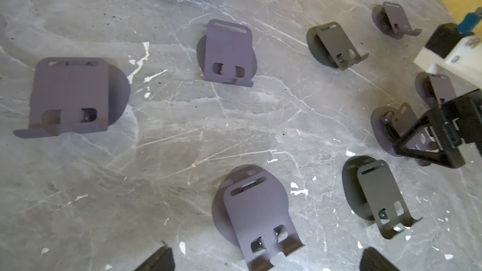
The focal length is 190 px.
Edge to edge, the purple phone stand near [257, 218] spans 82 mm.
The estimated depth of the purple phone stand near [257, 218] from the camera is 196 mm.
